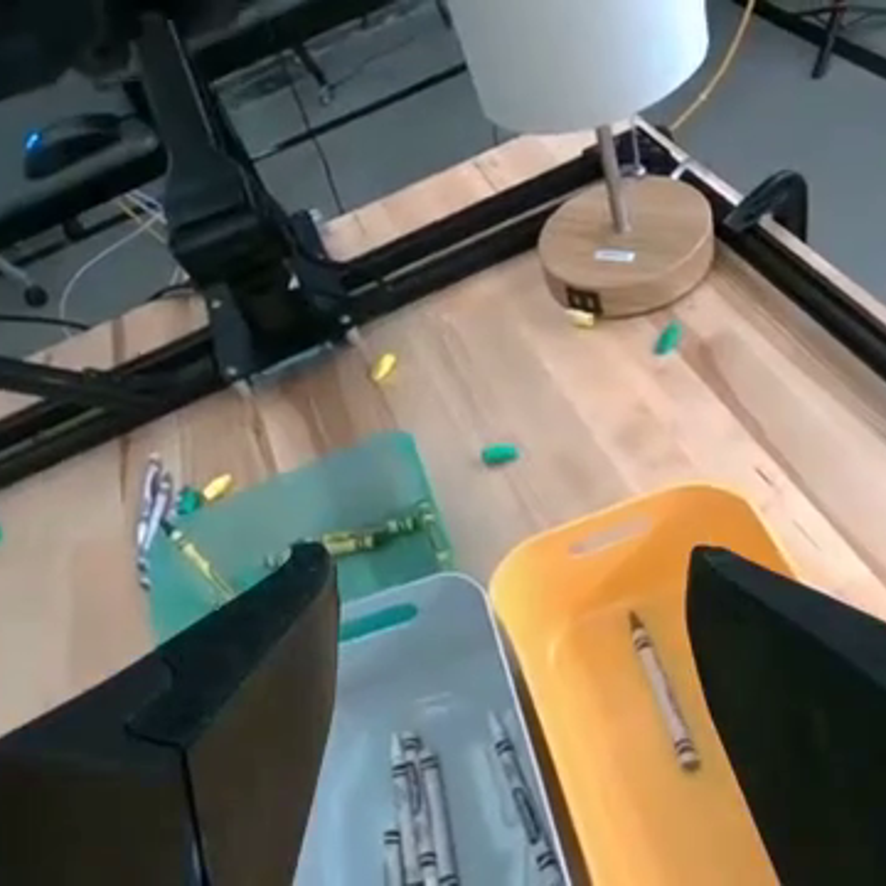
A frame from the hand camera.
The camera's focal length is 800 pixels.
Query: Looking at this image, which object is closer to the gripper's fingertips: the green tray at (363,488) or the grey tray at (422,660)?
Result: The grey tray
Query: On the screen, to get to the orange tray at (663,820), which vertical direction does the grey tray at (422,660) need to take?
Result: Down
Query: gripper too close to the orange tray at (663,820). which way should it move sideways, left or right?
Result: Left
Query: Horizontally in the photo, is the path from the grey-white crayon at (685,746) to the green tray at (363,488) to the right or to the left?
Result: Left
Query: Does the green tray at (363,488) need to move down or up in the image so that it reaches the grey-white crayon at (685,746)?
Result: Down
